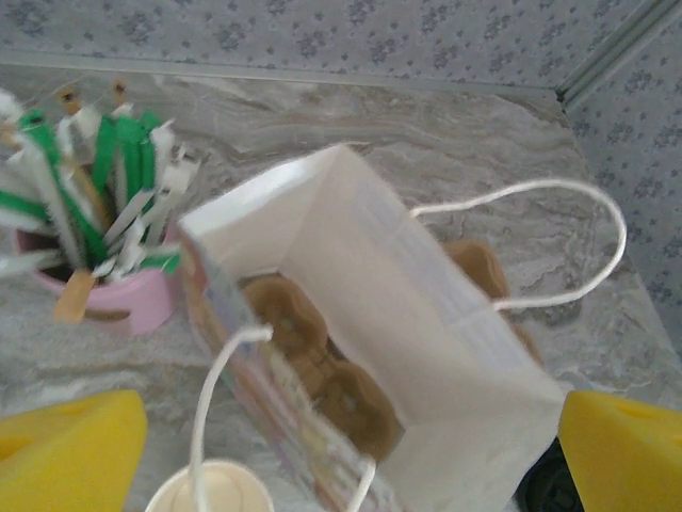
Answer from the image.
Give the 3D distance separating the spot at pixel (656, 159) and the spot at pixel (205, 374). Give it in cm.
Approximately 79.2 centimetres.
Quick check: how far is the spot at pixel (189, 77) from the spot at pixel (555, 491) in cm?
Approximately 68.4 centimetres.
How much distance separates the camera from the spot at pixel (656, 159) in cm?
Approximately 71.2 centimetres.
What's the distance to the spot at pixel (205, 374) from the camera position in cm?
Approximately 43.2 centimetres.
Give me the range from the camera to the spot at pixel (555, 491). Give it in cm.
Approximately 46.0 centimetres.
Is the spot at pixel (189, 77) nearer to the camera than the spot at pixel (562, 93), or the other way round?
The spot at pixel (189, 77).
